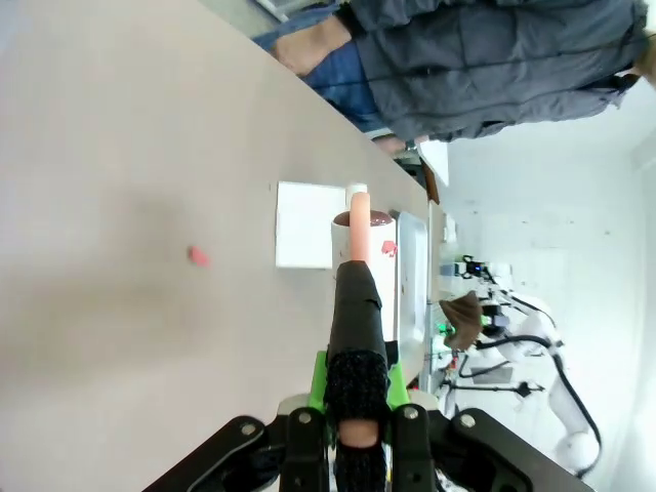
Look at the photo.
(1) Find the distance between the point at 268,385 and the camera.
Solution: Roughly 427 millimeters.
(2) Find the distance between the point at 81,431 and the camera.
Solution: Roughly 211 millimeters.
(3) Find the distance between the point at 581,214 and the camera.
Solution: Roughly 3211 millimeters.
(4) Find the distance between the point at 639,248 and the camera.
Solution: Roughly 2877 millimeters.
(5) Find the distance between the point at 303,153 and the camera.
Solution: Roughly 504 millimeters.
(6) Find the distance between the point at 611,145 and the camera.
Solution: Roughly 2937 millimeters.
